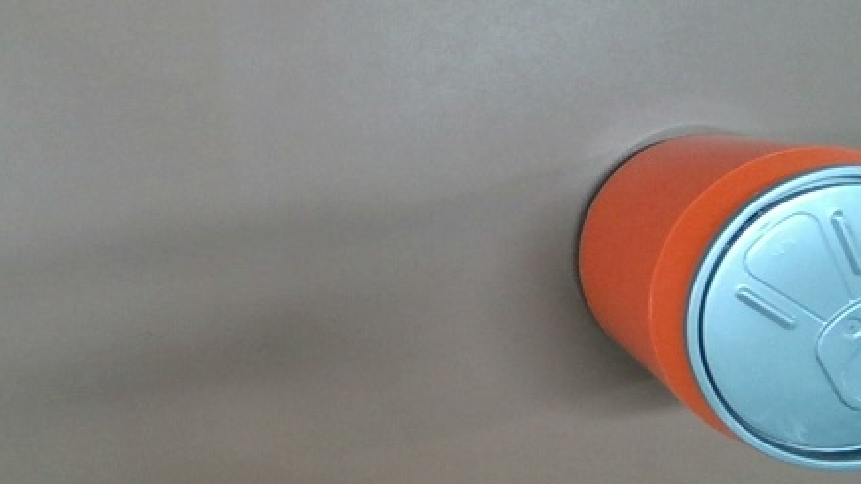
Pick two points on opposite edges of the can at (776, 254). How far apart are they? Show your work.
Real span ~ 17.5 cm
Edges: (776, 143), (776, 457)
Span in pixels = 457 - 143 = 314 px
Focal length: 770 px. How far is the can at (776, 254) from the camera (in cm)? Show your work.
Distance = focal length * real span / span in pixels = 770 * 17.5 / 314 = 42.9 cm
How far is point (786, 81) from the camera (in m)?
0.58
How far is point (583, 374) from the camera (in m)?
0.62
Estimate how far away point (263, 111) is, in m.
0.60
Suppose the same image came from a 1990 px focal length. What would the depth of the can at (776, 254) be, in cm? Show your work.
Distance = focal length * real span / span in pixels = 1990 * 17.5 / 314 = 110.9 cm
